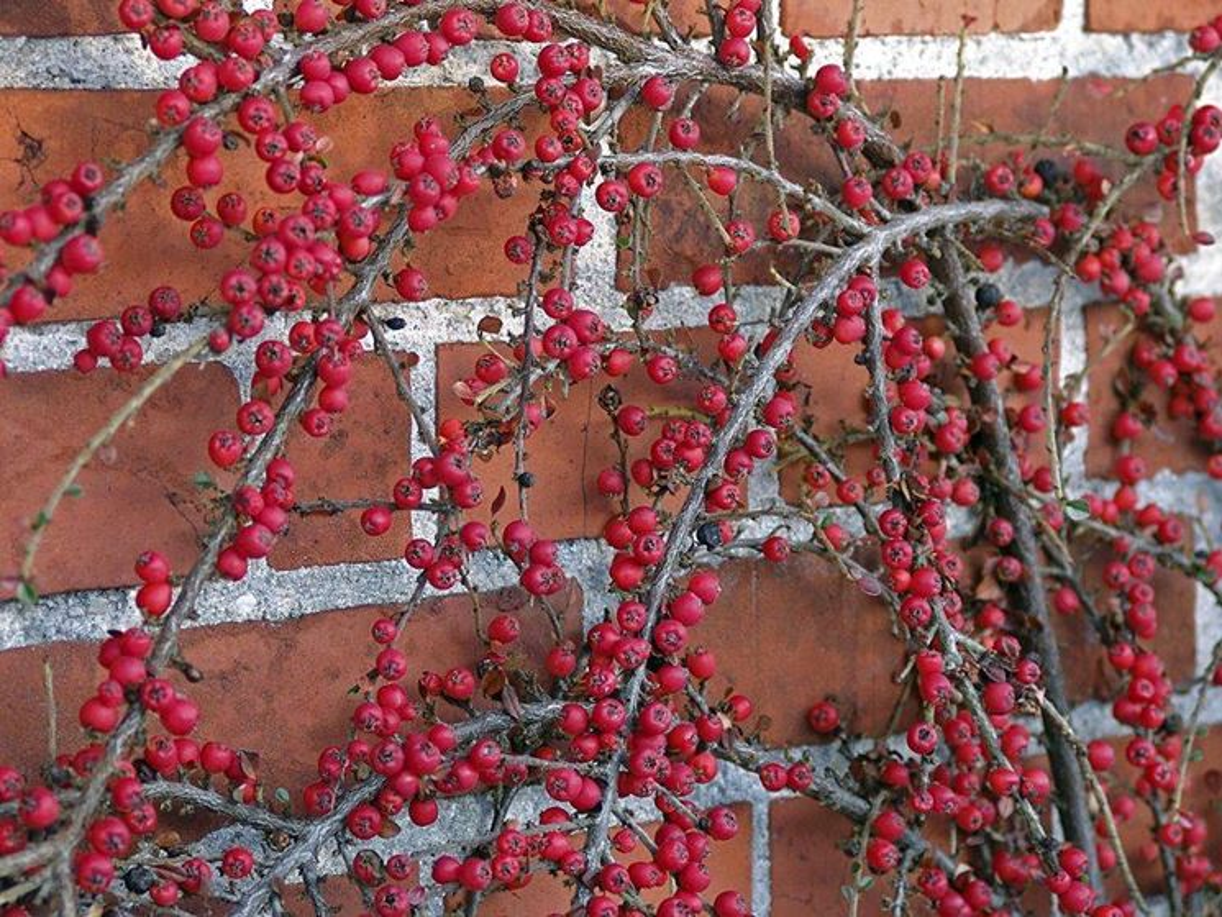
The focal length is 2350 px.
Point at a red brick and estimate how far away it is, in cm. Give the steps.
Location: (911, 127)
Endpoints: (655, 200), (1186, 87)
Size in pixels = sqrt((1186 - 655)**2 + (200 - 87)**2) = 543 px
Physical size ~ 21.0 cm
Depth = focal length * physical size / size in pixels = 2350 * 21.0 / 543 = 90.9 cm
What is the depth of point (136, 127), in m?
0.789
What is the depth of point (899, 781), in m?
0.888
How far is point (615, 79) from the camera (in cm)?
82.9
